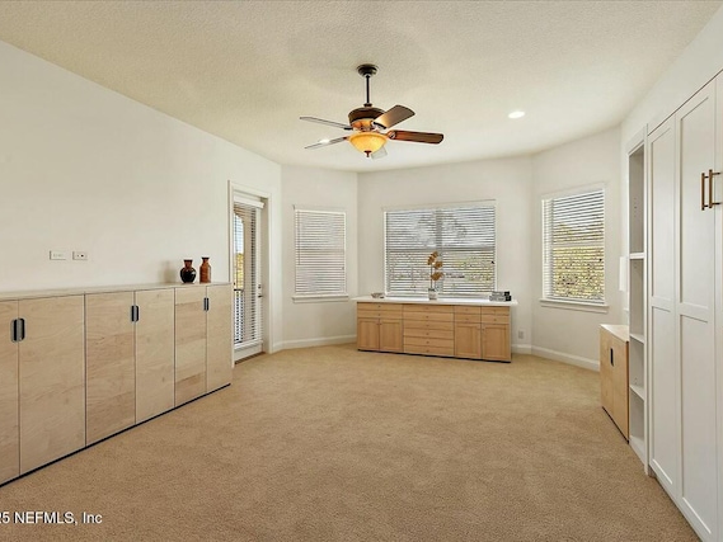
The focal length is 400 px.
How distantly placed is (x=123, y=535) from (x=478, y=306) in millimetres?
4593

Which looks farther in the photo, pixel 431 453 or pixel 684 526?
pixel 431 453

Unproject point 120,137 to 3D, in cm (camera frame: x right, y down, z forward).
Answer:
(-225, -124, 379)

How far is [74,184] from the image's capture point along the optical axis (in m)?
3.38

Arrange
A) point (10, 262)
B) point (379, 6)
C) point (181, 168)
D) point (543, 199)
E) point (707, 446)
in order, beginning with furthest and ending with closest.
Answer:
point (543, 199), point (181, 168), point (10, 262), point (379, 6), point (707, 446)

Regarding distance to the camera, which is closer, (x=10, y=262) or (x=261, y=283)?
(x=10, y=262)

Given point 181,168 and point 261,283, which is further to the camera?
point 261,283

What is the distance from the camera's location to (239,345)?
5594 mm

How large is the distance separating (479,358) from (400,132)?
11.6 feet

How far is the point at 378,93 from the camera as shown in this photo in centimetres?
366

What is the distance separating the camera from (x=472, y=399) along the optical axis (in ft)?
13.2

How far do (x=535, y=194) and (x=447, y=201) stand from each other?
130 cm

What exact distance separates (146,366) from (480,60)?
3.73 m

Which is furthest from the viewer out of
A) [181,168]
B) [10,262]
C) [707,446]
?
[181,168]

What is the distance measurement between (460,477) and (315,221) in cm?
486

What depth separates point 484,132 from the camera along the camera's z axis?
15.8 ft

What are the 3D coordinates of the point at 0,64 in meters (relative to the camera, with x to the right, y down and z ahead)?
(-2.54, -1.46, 2.88)

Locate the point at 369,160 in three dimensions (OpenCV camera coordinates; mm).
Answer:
(121, -1689, 6147)

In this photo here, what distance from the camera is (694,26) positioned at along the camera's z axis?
2609 mm

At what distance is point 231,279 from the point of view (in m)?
5.36

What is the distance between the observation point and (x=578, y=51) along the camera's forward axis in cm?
294

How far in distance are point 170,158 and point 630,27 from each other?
4.23 meters

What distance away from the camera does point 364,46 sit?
114 inches
